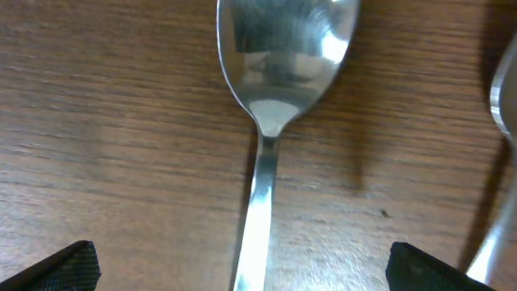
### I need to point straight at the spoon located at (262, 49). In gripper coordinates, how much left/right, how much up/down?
right 0.7 centimetres, then up 5.9 centimetres

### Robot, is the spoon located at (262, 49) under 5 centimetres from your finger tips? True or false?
false

